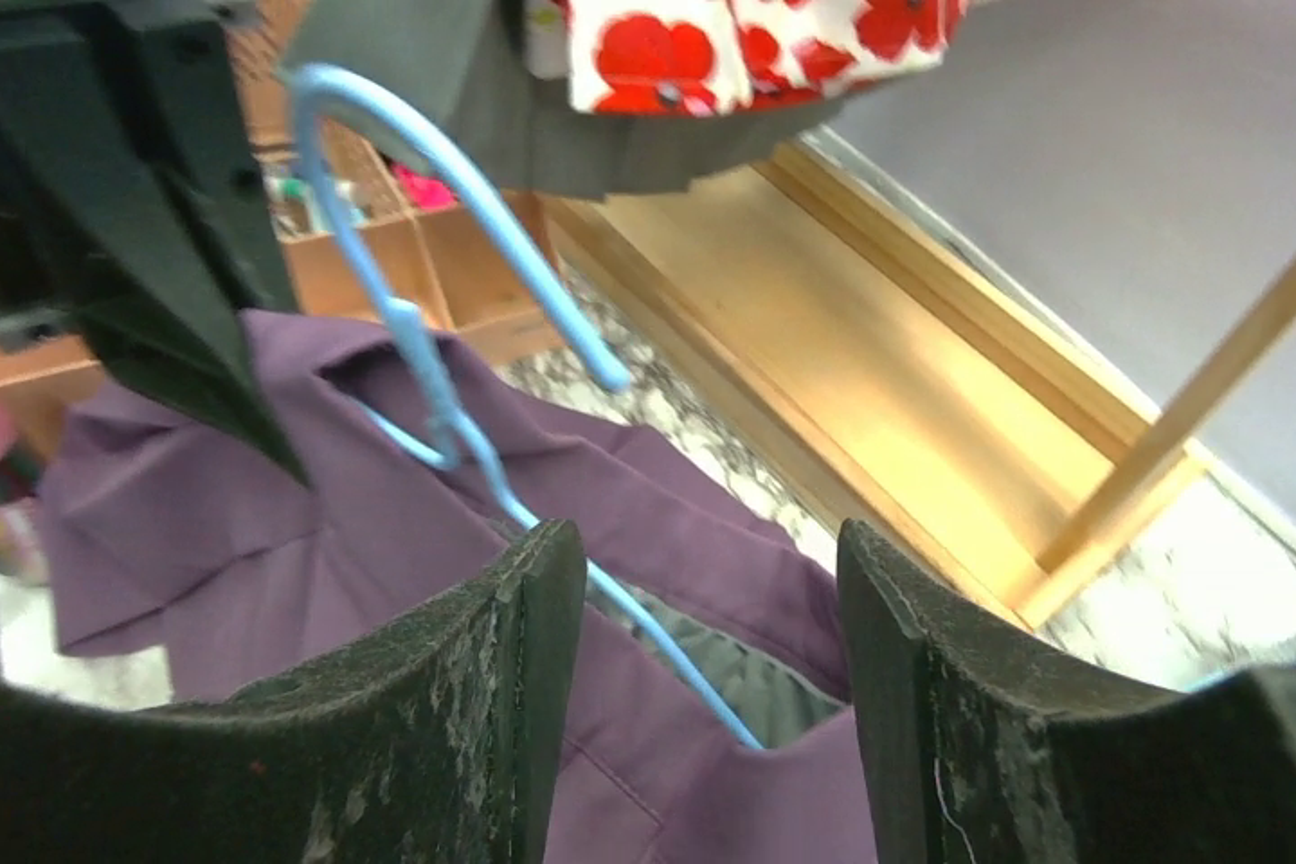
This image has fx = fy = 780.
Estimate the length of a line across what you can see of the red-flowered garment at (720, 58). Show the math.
Actual size ≈ 22.2 cm
Edges: (528, 58), (940, 58)
Size in the image = 940 − 528 = 412 px
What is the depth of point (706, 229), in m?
0.67
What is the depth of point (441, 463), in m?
0.19
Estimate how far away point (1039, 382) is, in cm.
59.4
